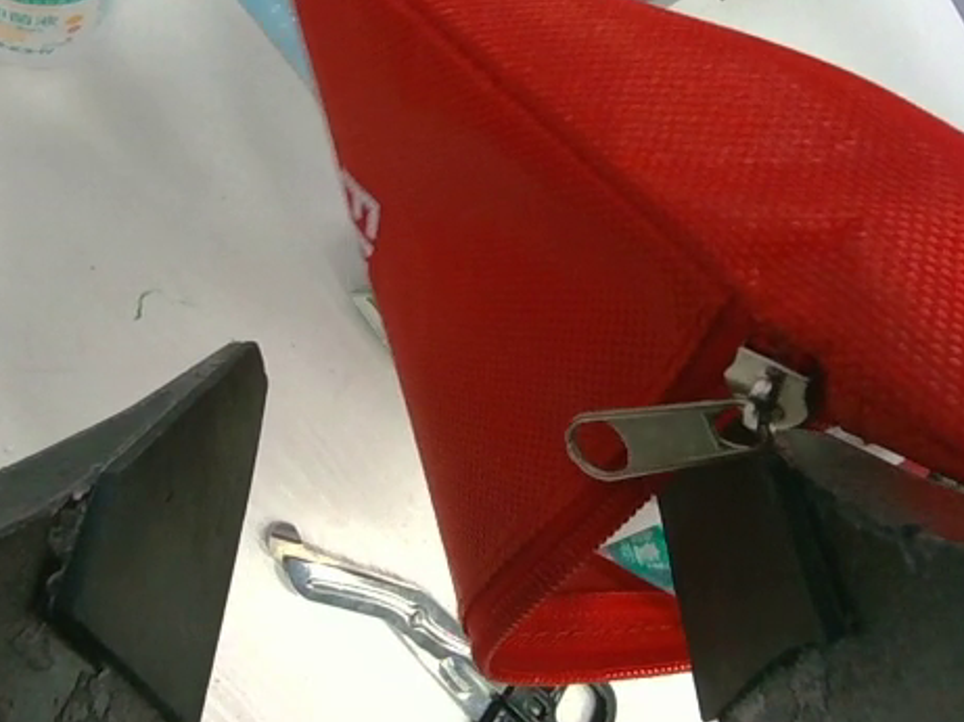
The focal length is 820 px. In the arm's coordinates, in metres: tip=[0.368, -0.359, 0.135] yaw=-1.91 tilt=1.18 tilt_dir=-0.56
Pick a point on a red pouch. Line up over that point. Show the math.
Red pouch: at (607, 187)
Spot straight below the gripper: (447, 359)
Gap right in the image ≈ -0.010 m, after correcting for the viewing angle (in raw pixels, the point is right of the landing spot)
Gap up in the image ≈ 0.012 m
Image right, in the arm's axes = (cos(yaw), sin(yaw)) = (cos(-1.91), sin(-1.91)) = (-0.333, -0.943)
Image up, in the arm's axes = (-sin(yaw), cos(yaw)) = (0.943, -0.333)
Move = gap right × image right + gap up × image up = -0.010 × (-0.333, -0.943) + 0.012 × (0.943, -0.333) = (0.015, 0.005) m
Goal = tip + move = (0.368, -0.359) + (0.015, 0.005) = (0.383, -0.354) m
Distance to move = √(0.015² + 0.005²) = 0.016 m
Lined up already (within 0.02 m)? 0.016 < 0.02, so yes
